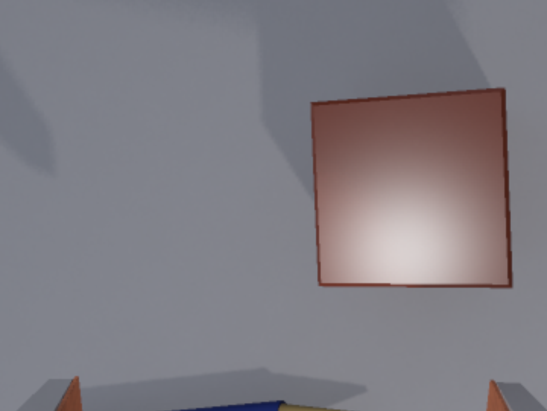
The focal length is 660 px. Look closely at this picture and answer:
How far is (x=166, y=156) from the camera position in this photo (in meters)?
0.212

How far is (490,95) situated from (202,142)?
0.096 m

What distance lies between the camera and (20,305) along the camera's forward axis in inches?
9.13

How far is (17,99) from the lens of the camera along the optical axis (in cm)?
22.8

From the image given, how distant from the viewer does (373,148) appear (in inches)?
5.85

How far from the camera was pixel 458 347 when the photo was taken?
7.39 inches

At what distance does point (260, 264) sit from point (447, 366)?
6.2 centimetres

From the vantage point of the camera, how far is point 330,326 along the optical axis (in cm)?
19.9

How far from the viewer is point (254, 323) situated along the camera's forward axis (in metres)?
0.206

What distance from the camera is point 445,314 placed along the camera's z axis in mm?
188

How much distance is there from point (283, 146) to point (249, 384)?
74 millimetres

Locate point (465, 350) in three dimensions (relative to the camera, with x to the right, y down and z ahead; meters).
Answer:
(0.054, 0.041, 0.187)

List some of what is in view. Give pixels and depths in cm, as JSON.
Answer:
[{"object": "cube", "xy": [412, 191], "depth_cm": 14.7}]

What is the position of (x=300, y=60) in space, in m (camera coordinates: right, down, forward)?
(0.008, -0.043, 0.197)
